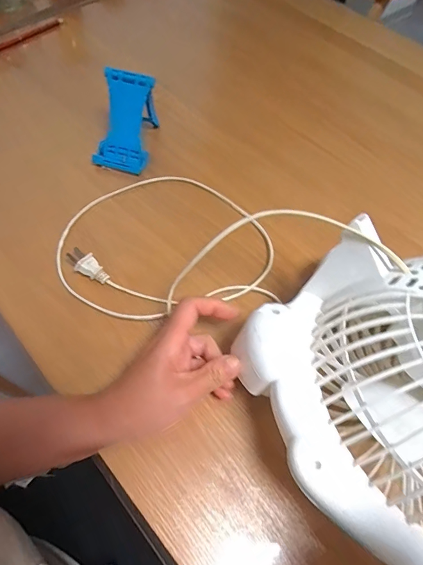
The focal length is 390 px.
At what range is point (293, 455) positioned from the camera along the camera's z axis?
266 millimetres

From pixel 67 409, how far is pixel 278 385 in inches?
6.42

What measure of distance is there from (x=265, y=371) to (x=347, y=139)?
1.411 ft

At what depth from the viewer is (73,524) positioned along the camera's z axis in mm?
443

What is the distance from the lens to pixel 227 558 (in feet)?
1.00

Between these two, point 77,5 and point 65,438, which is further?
point 77,5

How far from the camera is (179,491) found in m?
0.33

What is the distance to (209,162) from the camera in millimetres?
563

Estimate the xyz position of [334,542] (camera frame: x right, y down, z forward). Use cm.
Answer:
(9.6, 20.4, 31.9)

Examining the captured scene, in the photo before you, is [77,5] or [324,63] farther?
[77,5]

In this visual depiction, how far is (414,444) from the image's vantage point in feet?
0.95

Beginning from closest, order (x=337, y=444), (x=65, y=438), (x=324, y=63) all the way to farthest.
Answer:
(x=337, y=444) < (x=65, y=438) < (x=324, y=63)

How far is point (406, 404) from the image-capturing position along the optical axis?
29.0cm

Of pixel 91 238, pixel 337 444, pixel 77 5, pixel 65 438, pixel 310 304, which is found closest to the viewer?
pixel 337 444

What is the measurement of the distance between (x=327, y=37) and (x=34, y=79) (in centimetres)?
59.1

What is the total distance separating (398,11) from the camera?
230.1 centimetres

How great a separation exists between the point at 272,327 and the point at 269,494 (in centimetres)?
14.4

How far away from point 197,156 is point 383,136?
10.99 inches

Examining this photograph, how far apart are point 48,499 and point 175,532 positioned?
0.782 ft

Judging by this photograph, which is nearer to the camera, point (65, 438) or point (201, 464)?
point (65, 438)

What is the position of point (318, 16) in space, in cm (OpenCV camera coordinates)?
(18.8, -46.9, 68.9)

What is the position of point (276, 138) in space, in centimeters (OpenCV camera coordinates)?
(9.5, -21.2, 57.7)

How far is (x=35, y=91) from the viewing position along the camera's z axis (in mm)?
842
